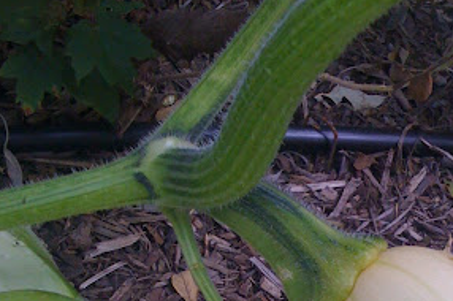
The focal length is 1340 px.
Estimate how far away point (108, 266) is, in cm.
95.3
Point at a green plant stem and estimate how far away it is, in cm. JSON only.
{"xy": [246, 45], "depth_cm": 66.9}
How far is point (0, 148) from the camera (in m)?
0.941
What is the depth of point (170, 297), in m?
0.957
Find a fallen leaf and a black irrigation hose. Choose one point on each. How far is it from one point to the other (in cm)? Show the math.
Fallen leaf: at (354, 97), depth: about 103.0 cm
Black irrigation hose: at (290, 140), depth: about 99.5 cm
Offset across the image: about 6.3 cm
Depth offset = 103.0 - 99.5 = 3.5 cm
Straight-line distance = sqrt(offset across the image^2 + depth offset^2) = sqrt(6.3^2 + 3.5^2) = 7.2 cm
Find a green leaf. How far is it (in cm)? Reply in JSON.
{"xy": [21, 3], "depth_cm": 86.1}
